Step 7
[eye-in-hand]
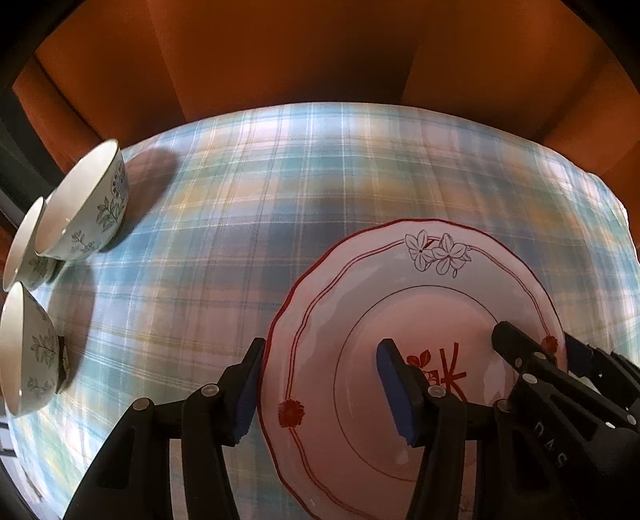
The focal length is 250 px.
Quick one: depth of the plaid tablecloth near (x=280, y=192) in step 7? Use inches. roughly 7.1 inches
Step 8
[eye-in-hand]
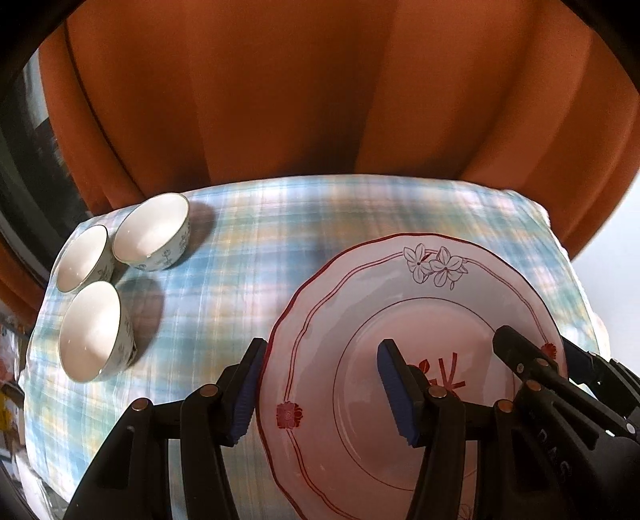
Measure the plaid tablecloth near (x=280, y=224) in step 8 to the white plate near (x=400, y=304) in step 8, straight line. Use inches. roughly 10.0 inches
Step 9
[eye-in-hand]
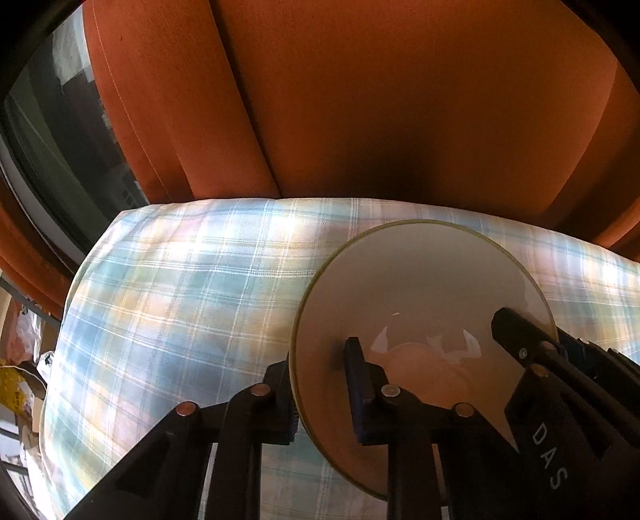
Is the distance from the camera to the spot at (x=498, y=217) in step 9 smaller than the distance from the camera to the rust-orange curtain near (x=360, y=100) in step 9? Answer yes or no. no
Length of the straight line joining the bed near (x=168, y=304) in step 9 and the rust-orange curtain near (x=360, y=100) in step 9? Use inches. roughly 8.5 inches
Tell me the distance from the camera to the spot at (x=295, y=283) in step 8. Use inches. roughly 11.6 inches
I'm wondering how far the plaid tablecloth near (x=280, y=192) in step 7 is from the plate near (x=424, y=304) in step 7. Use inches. roughly 5.1 inches
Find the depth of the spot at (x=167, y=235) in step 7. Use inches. roughly 6.7 inches
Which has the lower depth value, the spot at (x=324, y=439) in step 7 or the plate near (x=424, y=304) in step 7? the spot at (x=324, y=439) in step 7
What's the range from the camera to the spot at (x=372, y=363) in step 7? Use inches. roughly 4.9 inches
